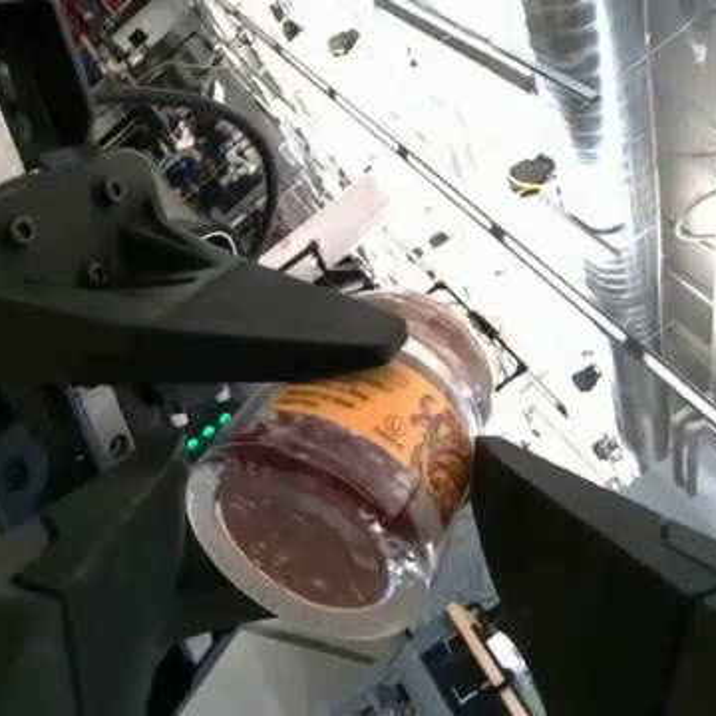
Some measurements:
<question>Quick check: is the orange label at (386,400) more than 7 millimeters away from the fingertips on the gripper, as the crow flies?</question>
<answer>yes</answer>
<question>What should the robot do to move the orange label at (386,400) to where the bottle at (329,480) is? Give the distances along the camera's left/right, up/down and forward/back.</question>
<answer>left by 9 millimeters; down by 10 millimeters; back by 8 millimeters</answer>
